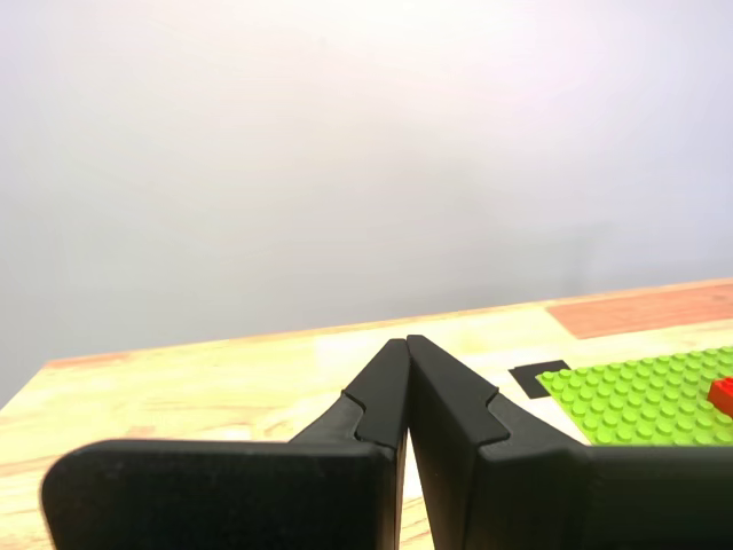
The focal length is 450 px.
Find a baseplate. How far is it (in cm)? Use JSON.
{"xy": [643, 392], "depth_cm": 37.1}
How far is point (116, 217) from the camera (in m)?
0.933
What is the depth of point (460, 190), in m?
1.021
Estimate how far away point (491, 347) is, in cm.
45.5
